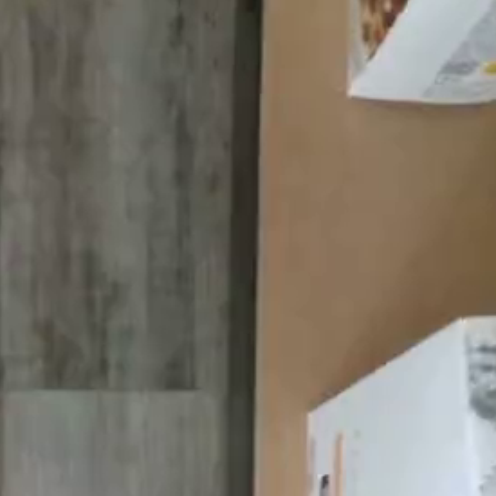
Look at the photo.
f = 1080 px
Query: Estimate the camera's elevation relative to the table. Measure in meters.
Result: 0.394 meters.
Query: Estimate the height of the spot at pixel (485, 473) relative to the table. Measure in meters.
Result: 0.184 meters.
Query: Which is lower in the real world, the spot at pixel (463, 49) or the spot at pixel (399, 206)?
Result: The spot at pixel (399, 206).
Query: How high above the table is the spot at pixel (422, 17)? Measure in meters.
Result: 0.071 meters.
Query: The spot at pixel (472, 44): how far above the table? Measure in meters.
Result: 0.054 meters.
